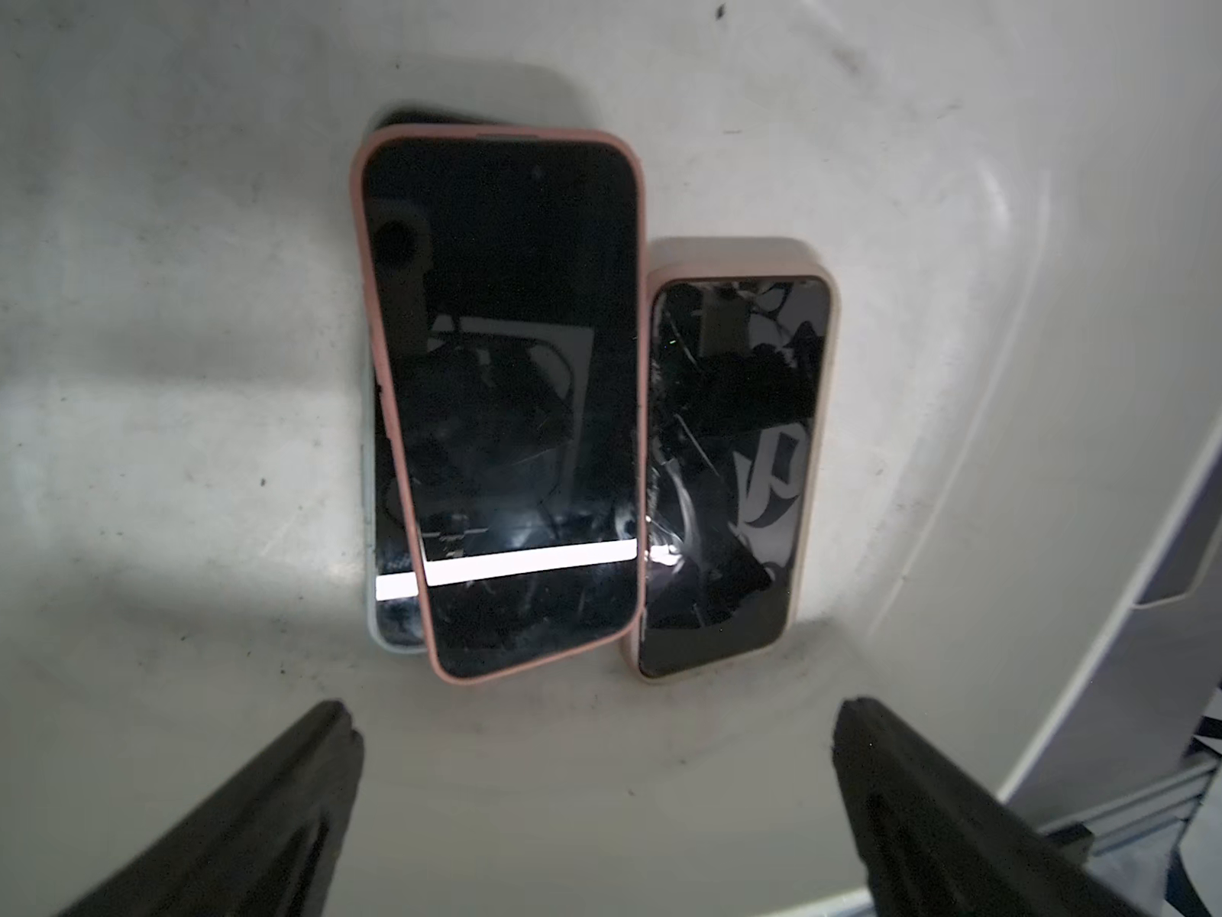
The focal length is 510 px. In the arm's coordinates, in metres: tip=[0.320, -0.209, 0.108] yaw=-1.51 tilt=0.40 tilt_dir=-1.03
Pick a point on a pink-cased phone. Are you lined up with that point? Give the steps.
Pink-cased phone: at (408, 131)
Going straight down, the gripper lands at: (503, 560)
Error right in the picture ≈ -0.019 m
Error up in the picture ≈ 0.106 m
Picture right, in the arm's axes = (cos(yaw), sin(yaw)) = (cos(-1.51), sin(-1.51)) = (0.061, -0.998)
Picture up, in the arm's axes = (-sin(yaw), cos(yaw)) = (0.998, 0.061)
Move = error right × picture right + error up × picture up = -0.019 × (0.061, -0.998) + 0.106 × (0.998, 0.061) = (0.105, 0.025) m
Target = tip + move = (0.320, -0.209) + (0.105, 0.025) = (0.425, -0.184) m
Distance to move = √(0.105² + 0.025²) = 0.108 m
Lined up (within 0.02 m)? 0.108 ≥ 0.02, so no
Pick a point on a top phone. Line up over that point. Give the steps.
Top phone: at (499, 227)
Going straight down, the gripper lands at: (503, 560)
Error right in the picture ≈ 0.001 m
Error up in the picture ≈ 0.088 m
Picture right, in the arm's axes = (cos(yaw), sin(yaw)) = (cos(-1.51), sin(-1.51)) = (0.061, -0.998)
Picture up, in the arm's axes = (-sin(yaw), cos(yaw)) = (0.998, 0.061)
Move = error right × picture right + error up × picture up = 0.001 × (0.061, -0.998) + 0.088 × (0.998, 0.061) = (0.088, 0.004) m
Target = tip + move = (0.320, -0.209) + (0.088, 0.004) = (0.408, -0.205) m
Distance to move = √(0.088² + 0.004²) = 0.088 m
Already lined up (within 0.02 m)? 0.088 ≥ 0.02, so no
